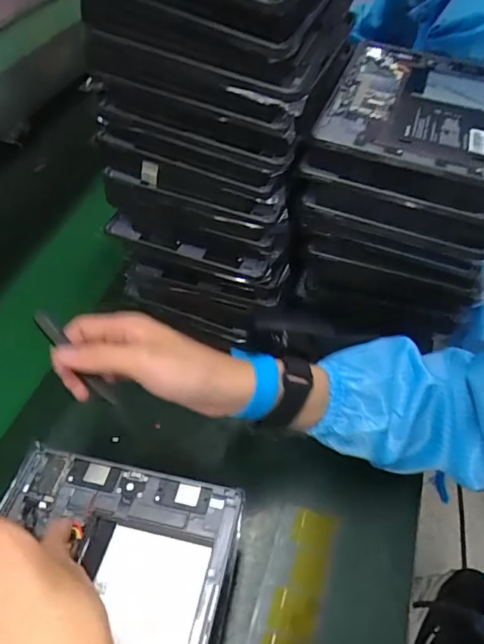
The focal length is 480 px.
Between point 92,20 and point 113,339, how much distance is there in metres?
0.23

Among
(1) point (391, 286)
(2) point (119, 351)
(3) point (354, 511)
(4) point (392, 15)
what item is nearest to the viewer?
(2) point (119, 351)

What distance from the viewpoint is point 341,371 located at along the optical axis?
1.245 feet

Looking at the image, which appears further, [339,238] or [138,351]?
[339,238]

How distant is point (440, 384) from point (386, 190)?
0.537 feet

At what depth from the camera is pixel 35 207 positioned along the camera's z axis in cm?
79.7

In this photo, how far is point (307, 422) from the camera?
380 mm

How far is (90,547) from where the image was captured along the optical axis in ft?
1.09

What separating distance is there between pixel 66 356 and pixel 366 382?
221 millimetres

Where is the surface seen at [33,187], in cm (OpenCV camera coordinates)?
(-33.6, -21.7, 78.1)

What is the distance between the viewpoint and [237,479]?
1.497 ft

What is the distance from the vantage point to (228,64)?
0.33m

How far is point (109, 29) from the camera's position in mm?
350

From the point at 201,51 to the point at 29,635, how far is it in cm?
35.9

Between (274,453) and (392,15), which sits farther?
(392,15)

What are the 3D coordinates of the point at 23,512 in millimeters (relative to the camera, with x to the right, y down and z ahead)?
(-158, 138, 352)

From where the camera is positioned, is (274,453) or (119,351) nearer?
(119,351)

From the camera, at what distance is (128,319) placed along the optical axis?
0.35m

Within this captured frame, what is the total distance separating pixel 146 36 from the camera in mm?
343

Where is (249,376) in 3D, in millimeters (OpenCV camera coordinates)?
(5, 40, 346)

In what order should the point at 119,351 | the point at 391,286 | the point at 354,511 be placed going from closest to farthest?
the point at 119,351
the point at 354,511
the point at 391,286

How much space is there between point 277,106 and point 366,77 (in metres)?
0.20

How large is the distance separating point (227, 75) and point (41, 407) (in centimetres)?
34.7
